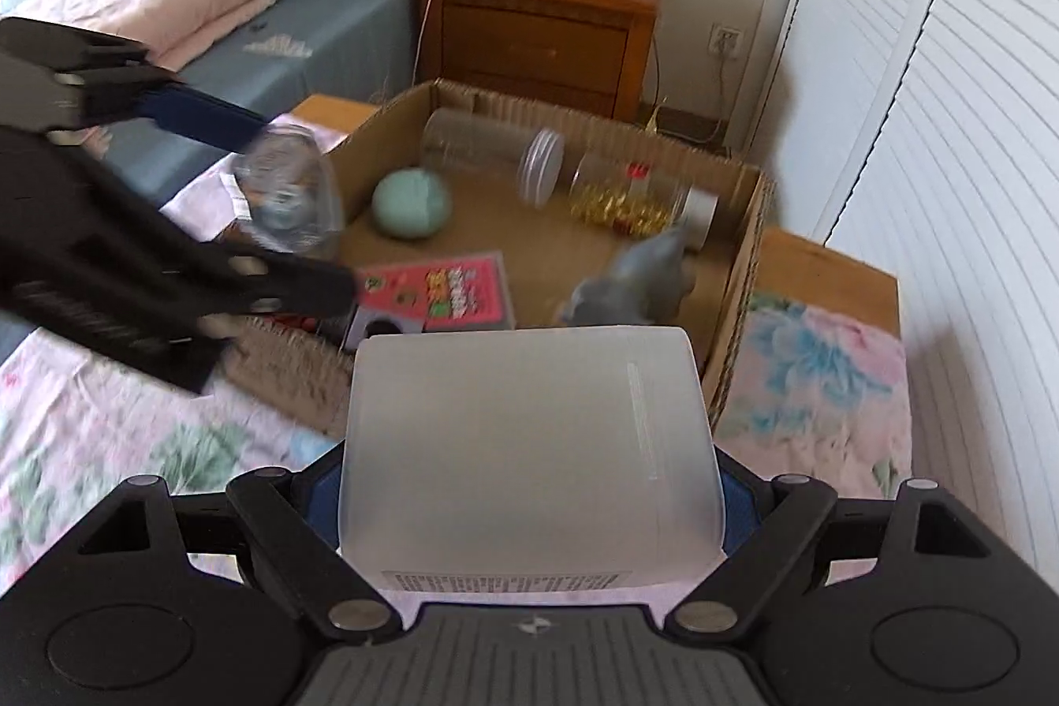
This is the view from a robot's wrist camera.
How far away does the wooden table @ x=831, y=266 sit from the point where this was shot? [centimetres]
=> approx. 41.1 centimetres
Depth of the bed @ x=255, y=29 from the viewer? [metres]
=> approx. 0.853 metres
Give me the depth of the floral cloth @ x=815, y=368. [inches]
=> approx. 13.3 inches
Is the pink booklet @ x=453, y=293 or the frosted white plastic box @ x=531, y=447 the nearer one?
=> the frosted white plastic box
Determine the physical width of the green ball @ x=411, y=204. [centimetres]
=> approx. 5.2 centimetres
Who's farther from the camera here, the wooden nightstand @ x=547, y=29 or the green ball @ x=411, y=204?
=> the wooden nightstand
